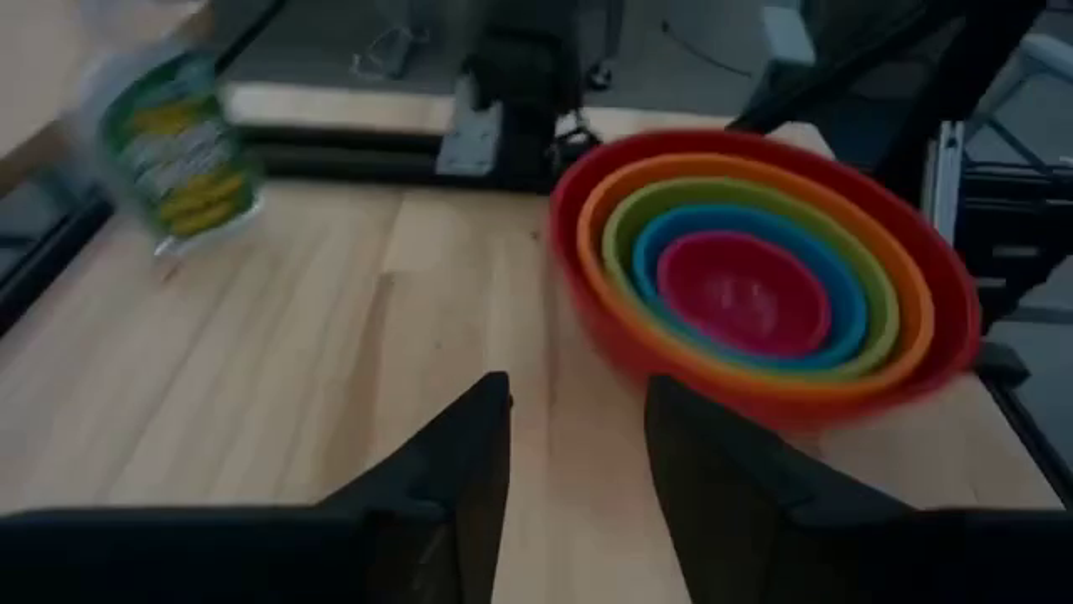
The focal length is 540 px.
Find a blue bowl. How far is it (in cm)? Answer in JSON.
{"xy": [691, 218], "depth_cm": 39.6}
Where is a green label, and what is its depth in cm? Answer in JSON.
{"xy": [173, 148], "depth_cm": 39.6}
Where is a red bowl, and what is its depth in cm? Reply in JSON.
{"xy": [956, 343], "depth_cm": 30.3}
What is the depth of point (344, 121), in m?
0.601
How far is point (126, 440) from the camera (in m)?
0.336
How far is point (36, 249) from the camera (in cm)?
41.6
